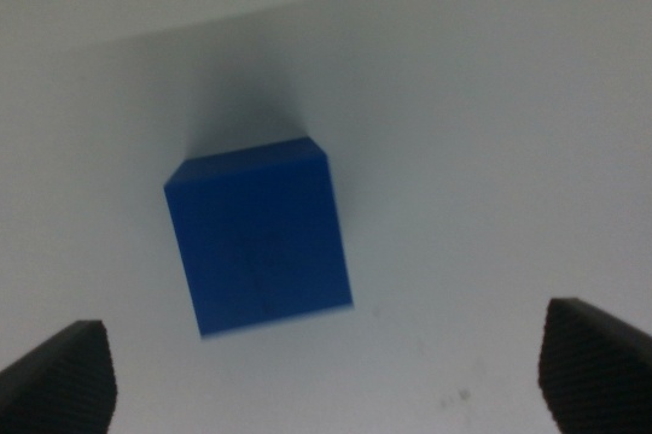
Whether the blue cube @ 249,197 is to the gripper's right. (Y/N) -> N
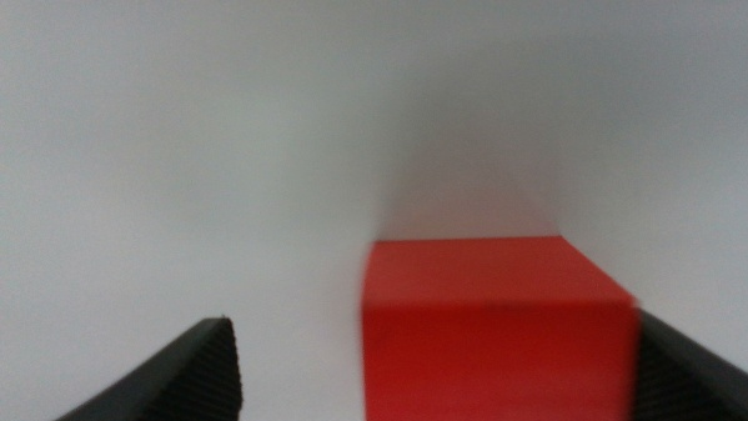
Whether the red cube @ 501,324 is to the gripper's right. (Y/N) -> Y
